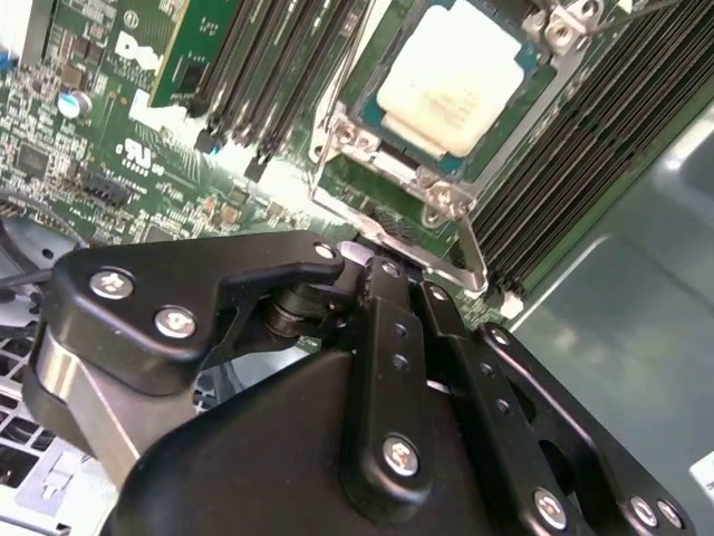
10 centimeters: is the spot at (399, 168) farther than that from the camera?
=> yes
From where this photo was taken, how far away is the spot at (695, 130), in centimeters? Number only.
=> 17.2
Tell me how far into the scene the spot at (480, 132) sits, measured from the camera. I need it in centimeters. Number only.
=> 16.8
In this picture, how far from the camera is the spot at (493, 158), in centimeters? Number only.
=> 17.9
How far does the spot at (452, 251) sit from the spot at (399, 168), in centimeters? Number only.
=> 4.8
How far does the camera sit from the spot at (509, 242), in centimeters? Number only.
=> 19.7
